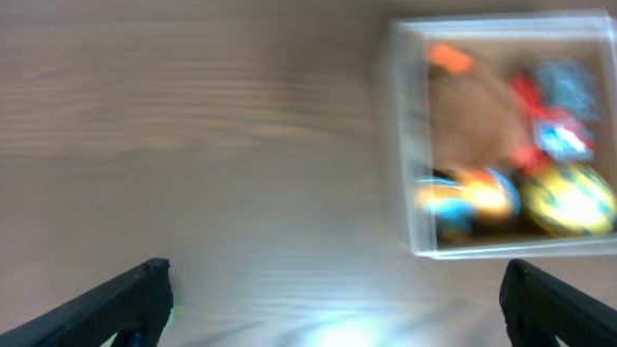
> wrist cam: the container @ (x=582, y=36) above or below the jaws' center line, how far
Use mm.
up 35 mm
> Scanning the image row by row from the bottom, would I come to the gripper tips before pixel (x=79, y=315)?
no
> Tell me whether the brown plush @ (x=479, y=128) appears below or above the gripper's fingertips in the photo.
above
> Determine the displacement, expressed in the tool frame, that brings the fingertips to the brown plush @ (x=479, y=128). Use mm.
right 126 mm, then down 36 mm, then forward 204 mm
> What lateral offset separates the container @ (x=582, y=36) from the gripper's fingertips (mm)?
right 218 mm
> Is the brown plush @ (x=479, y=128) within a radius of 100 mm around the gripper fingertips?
no
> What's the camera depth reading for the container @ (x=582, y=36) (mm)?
~296 mm
